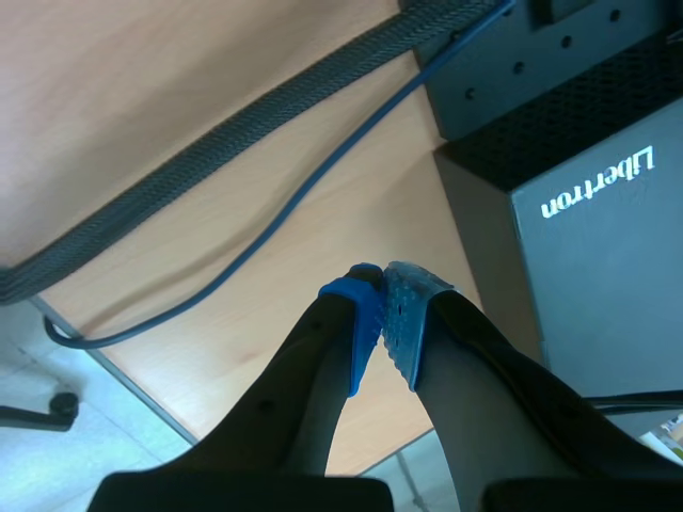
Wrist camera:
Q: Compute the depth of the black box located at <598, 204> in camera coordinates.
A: Close to 19.6 cm.
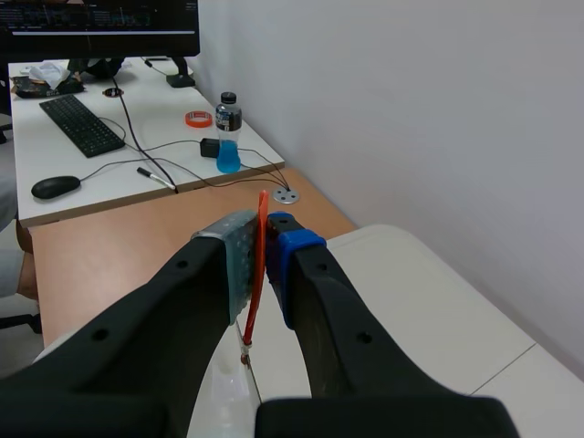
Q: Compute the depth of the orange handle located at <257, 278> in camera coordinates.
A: Close to 12.5 cm.
